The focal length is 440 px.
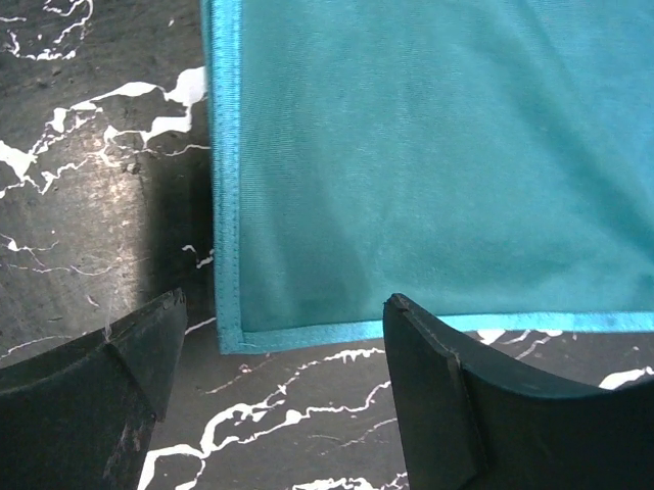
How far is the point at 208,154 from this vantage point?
0.161 meters

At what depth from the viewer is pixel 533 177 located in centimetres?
19.1

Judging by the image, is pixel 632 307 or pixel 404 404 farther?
pixel 632 307

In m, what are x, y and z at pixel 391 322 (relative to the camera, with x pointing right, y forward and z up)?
(0.020, 0.137, -0.024)

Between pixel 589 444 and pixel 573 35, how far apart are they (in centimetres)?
18.1

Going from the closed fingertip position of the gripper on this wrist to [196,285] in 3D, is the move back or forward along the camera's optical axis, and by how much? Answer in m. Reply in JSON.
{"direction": "forward", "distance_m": 0.022}

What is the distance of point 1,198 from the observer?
0.486ft

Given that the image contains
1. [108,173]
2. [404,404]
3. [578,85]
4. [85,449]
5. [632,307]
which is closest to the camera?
[85,449]

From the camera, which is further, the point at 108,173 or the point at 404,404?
the point at 108,173

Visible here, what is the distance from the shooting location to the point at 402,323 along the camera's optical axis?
0.123 metres

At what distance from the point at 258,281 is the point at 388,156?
0.227ft

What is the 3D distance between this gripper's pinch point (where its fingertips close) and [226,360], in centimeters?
5.1

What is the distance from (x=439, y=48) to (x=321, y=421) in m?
0.162

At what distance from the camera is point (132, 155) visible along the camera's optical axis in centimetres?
15.5

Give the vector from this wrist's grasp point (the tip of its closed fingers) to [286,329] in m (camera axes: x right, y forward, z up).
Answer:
(-0.001, 0.027, -0.014)

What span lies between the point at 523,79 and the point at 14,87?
0.187 metres

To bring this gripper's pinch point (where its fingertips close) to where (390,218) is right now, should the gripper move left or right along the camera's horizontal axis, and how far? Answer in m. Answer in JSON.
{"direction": "right", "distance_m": 0.041}

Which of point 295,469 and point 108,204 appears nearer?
point 108,204

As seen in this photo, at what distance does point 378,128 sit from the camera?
16.8 centimetres

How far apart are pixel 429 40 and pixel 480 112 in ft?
0.115

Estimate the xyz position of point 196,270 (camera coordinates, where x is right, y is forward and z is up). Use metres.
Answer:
(-0.051, 0.169, -0.010)

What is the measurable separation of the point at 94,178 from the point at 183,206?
32 millimetres

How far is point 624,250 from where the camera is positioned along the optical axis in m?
0.204

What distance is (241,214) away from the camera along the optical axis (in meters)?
0.159

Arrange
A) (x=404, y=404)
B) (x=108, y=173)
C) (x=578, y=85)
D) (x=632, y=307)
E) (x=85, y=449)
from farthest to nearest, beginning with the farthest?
(x=632, y=307) > (x=578, y=85) > (x=108, y=173) > (x=404, y=404) > (x=85, y=449)

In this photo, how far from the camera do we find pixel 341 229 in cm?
17.3

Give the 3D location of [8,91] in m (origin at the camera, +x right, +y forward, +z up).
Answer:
(-0.106, 0.141, 0.051)
